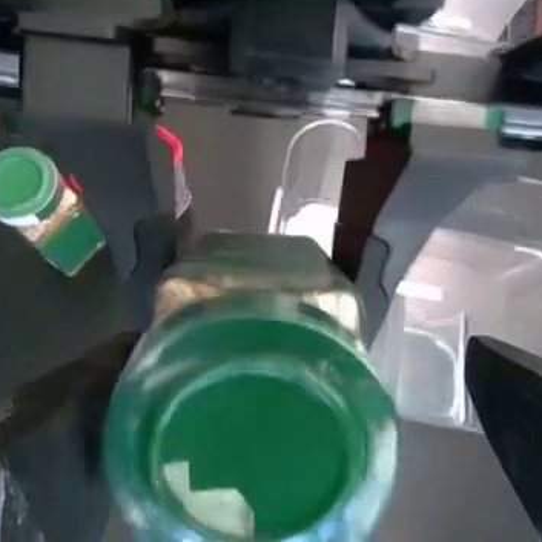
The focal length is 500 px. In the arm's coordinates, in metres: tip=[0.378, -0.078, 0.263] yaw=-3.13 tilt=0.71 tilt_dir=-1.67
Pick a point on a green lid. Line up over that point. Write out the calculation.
Green lid: at (249, 441)
Going straight down, the gripper lands at: (309, 355)
Offset right in the image ≈ -0.015 m
Offset up in the image ≈ -0.019 m
Image right, in the arm's axes = (cos(yaw), sin(yaw)) = (cos(-3.13), sin(-3.13)) = (-1.000, -0.012)
Image up, in the arm's axes = (-sin(yaw), cos(yaw)) = (0.012, -1.000)
Move = offset right × image right + offset up × image up = -0.015 × (-1.000, -0.012) + (-0.019) × (0.012, -1.000) = (0.015, 0.019) m
Goal = tip + move = (0.378, -0.078) + (0.015, 0.019) = (0.393, -0.059) m
Distance to move = √(0.015² + 0.019²) = 0.024 m
Already lined up (within 0.02 m)? 0.024 ≥ 0.02, so no
